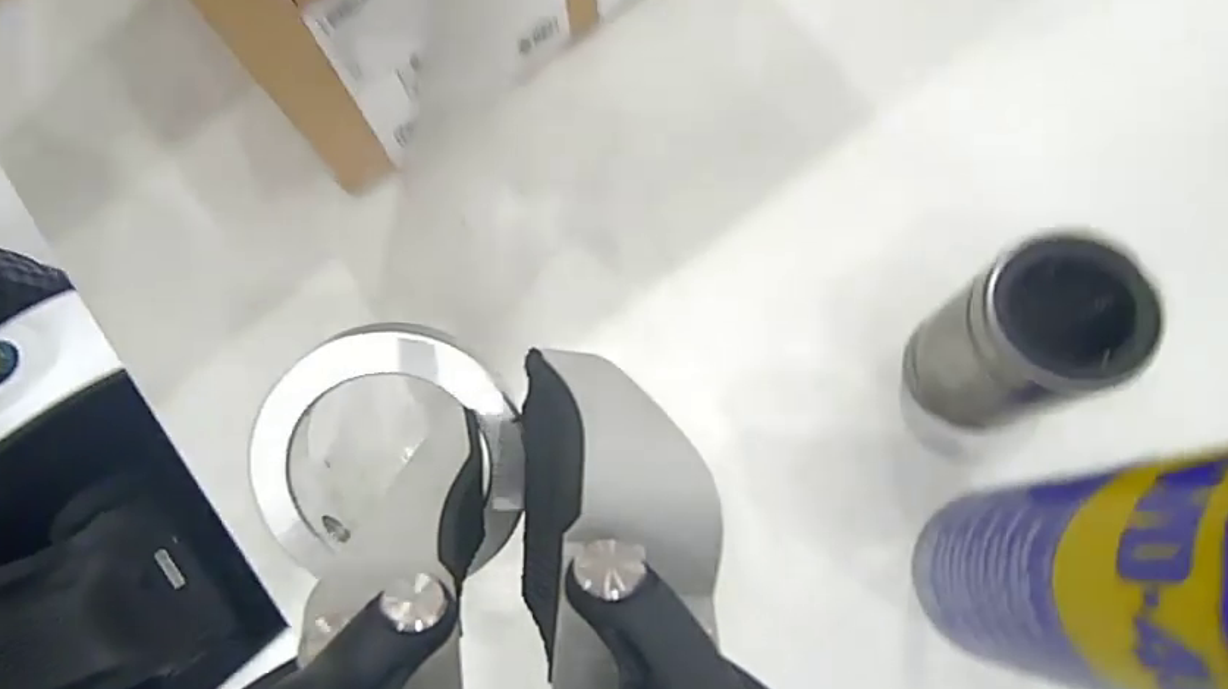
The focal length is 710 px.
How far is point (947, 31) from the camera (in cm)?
29.7
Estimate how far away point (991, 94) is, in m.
0.288
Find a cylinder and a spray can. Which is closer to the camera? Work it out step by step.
Cylinder: at (1061, 317), depth ≈ 21.2 cm
Spray can: at (1218, 629), depth ≈ 11.4 cm
Comparison: 11.4 < 21.2
Closer: spray can
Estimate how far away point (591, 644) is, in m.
0.085
